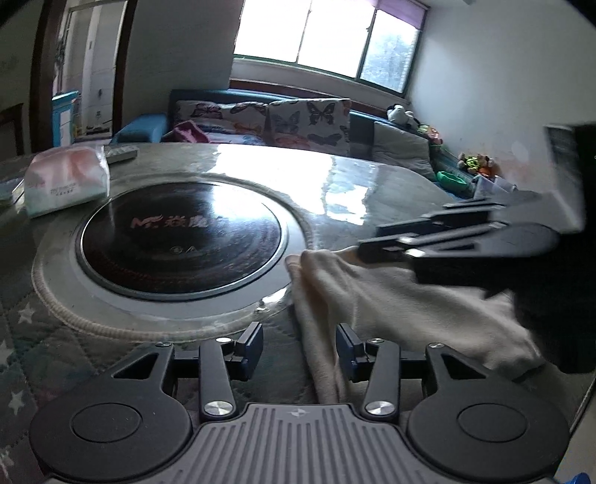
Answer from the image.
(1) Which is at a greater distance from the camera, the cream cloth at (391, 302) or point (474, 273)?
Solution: the cream cloth at (391, 302)
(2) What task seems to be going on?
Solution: Two grippers seem to be handling or folding a piece of fabric on a table.
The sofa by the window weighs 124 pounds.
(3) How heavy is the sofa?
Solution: 124 pounds
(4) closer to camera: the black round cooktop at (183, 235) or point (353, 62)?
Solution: the black round cooktop at (183, 235)
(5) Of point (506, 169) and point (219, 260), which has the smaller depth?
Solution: point (219, 260)
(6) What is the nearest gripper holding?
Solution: Its jaws are open and don't appear to be holding anything.
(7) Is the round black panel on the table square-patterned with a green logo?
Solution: No, the round panel is plain black with a reddish logo and writing.
